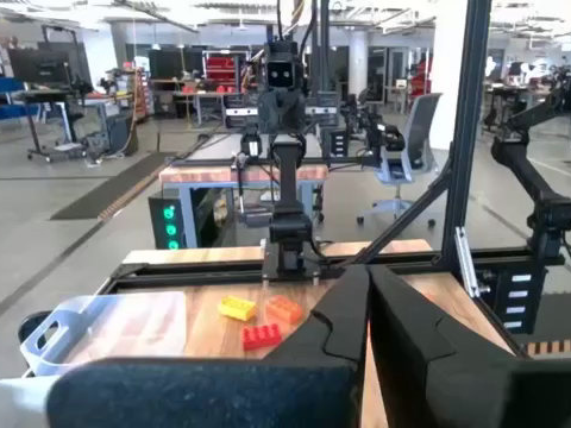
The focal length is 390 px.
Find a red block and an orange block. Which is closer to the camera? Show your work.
Red block: pixel (262, 337), depth: about 62.8 cm
Orange block: pixel (281, 307), depth: about 70.6 cm
Comparison: 62.8 < 70.6
Answer: red block
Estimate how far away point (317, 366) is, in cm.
3.7
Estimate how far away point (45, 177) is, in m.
4.455
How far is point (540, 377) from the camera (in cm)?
3.6
